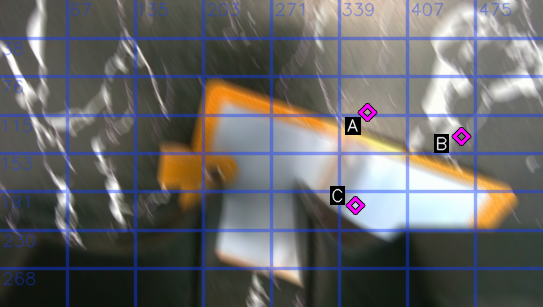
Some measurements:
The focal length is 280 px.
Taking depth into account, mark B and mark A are 1.9 in apart.
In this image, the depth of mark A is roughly 5.3 in.
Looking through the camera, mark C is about 5.8 in away.
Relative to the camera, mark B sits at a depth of 5.3 in.
